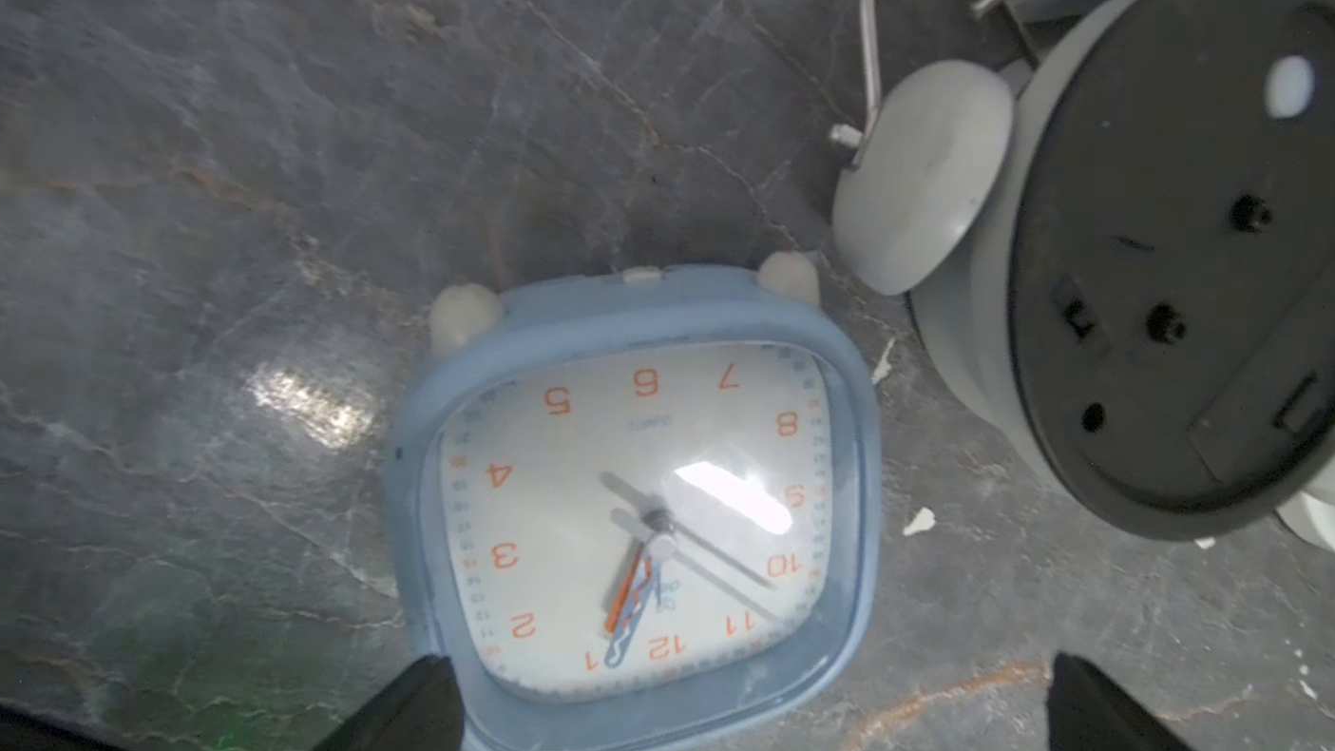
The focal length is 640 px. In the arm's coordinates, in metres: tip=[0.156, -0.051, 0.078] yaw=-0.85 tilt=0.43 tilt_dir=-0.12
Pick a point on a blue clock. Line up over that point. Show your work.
Blue clock: at (637, 523)
Going straight down, the gripper lands at: (700, 556)
Offset right in the image ≈ -0.013 m
Offset up in the image ≈ 0.008 m
Image right, in the arm's axes = (cos(yaw), sin(yaw)) = (cos(-0.85), sin(-0.85)) = (0.660, -0.751)
Image up, in the arm's axes = (-sin(yaw), cos(yaw)) = (0.751, 0.660)
Move = offset right × image right + offset up × image up = -0.013 × (0.660, -0.751) + 0.008 × (0.751, 0.660) = (-0.003, 0.015) m
Goal = tip + move = (0.156, -0.051) + (-0.003, 0.015) = (0.153, -0.036) m
Distance to move = √((-0.003)² + 0.015²) = 0.015 m
Lined up before moving (within 0.02 m)? 0.015 < 0.02, so yes
